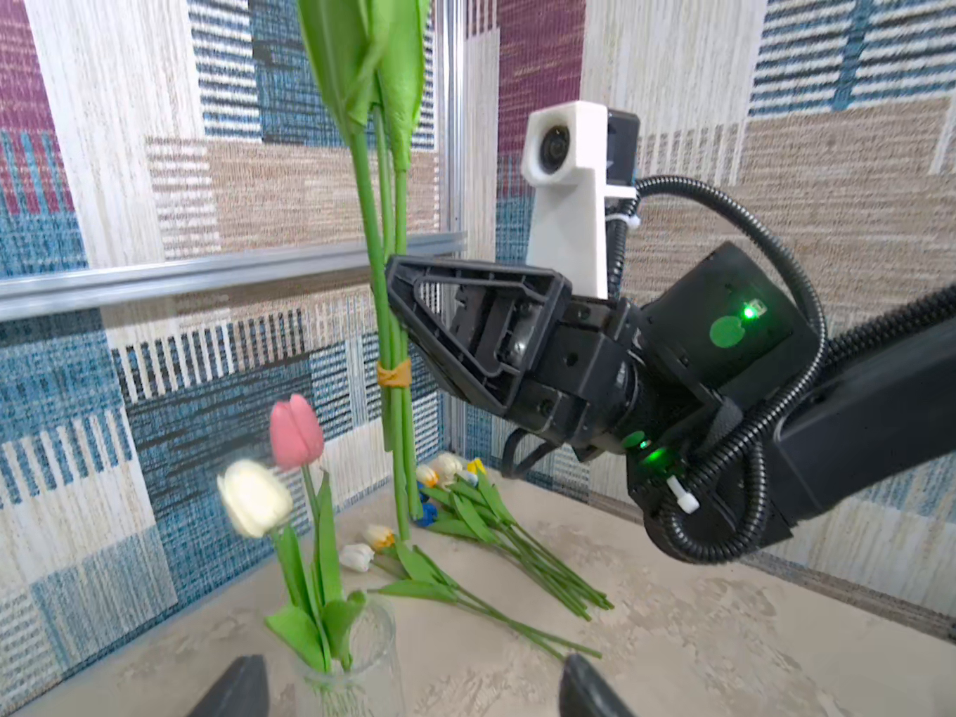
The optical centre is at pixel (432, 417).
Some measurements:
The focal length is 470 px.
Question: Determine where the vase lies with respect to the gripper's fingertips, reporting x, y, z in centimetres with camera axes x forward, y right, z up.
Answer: [18.4, -3.2, -11.6]

